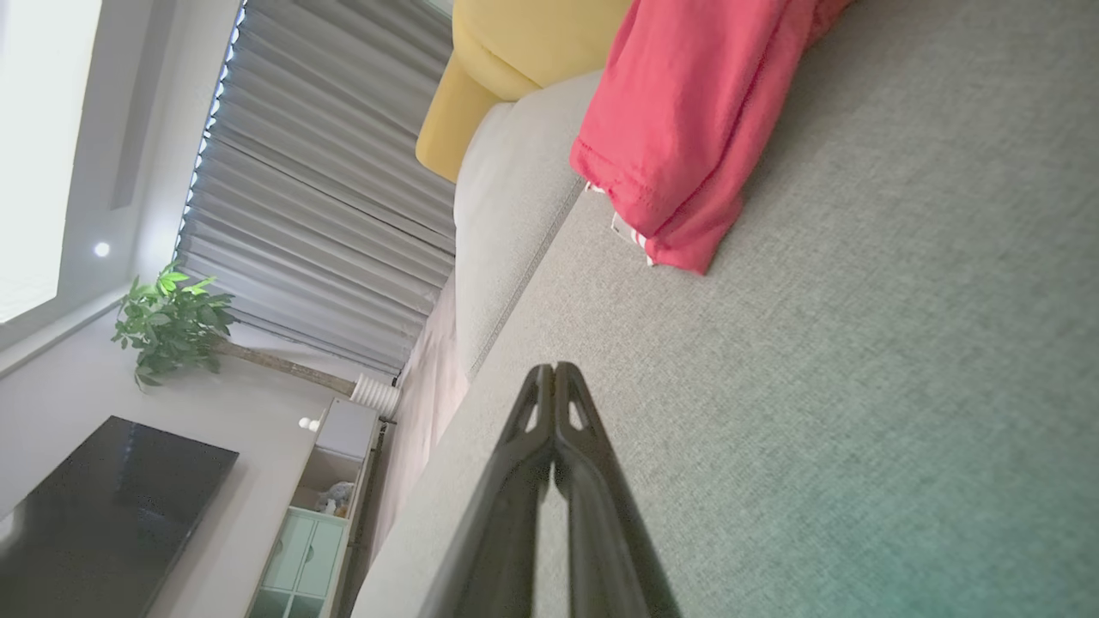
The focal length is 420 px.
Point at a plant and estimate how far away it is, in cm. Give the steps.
Location: (177, 320)
Edges: (154, 385), (187, 284)
Apparent size = sqrt((187 - 154)^2 + (385 - 284)^2) = 106 px
True size ≈ 72.7 cm
Depth = focal length * true size / apparent size = 420 * 72.7 / 106 = 288.1 cm
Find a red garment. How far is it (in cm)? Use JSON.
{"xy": [704, 58], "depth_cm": 17.2}
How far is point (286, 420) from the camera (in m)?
3.125
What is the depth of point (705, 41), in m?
0.172
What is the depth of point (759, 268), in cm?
16.4
